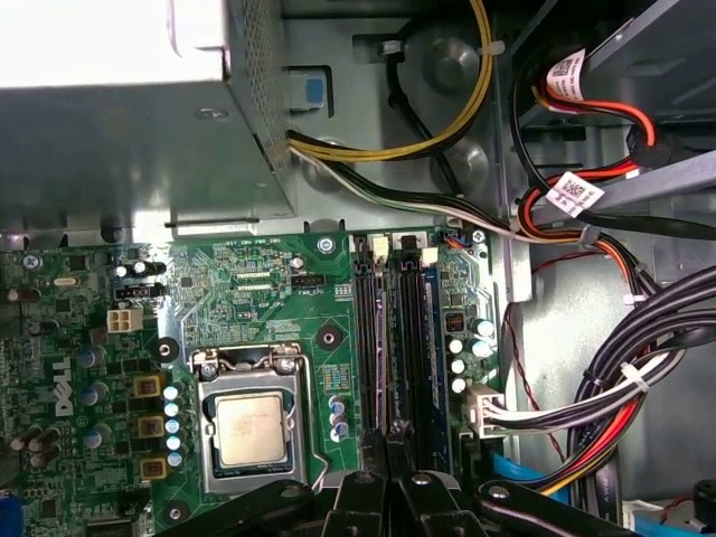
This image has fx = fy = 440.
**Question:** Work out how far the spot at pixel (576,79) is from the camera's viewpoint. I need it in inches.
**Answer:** ~6.1 inches

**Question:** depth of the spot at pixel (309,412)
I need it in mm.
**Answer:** ~203 millimeters

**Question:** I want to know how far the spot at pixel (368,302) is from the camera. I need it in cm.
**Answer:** ~20.6 centimeters

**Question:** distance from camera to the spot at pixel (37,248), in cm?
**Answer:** ~20.2 centimeters

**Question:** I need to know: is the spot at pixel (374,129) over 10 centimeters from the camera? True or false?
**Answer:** true

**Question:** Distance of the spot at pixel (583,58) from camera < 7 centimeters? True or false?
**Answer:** false

